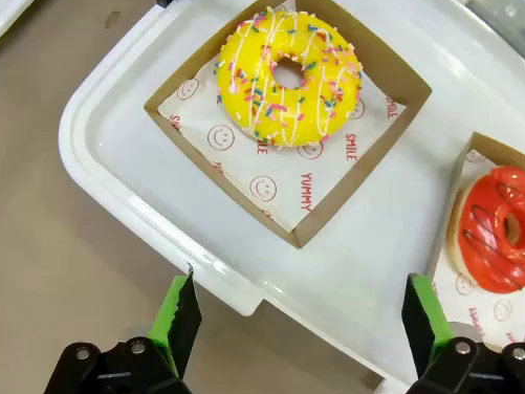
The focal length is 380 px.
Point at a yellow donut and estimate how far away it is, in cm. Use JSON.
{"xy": [284, 117], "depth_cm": 22.2}
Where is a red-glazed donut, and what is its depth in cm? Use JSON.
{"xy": [503, 225], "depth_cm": 23.1}
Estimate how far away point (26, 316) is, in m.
0.215
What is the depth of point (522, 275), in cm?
22.7
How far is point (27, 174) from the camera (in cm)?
23.1
